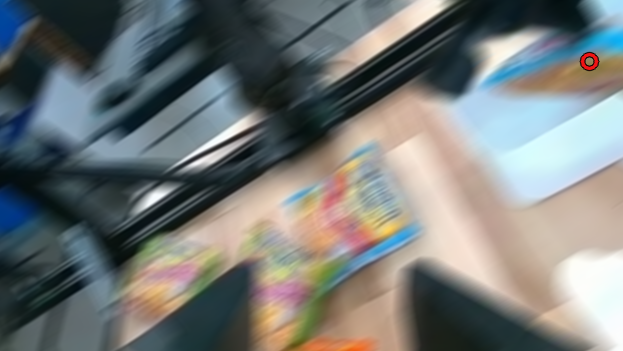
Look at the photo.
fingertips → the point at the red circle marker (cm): 41
